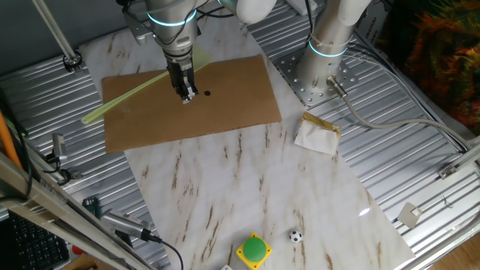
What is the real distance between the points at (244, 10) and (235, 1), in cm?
2.3
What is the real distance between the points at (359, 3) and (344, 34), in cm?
11.4
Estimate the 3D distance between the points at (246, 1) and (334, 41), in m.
0.49
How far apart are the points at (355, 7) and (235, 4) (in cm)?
42.6
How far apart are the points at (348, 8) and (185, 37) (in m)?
0.45
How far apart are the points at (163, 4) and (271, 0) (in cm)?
20.4
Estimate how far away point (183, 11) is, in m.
0.67
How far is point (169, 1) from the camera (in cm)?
64.2
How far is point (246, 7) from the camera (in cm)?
63.3
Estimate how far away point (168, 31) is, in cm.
70.7
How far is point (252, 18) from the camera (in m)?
0.66
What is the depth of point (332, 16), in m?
0.96
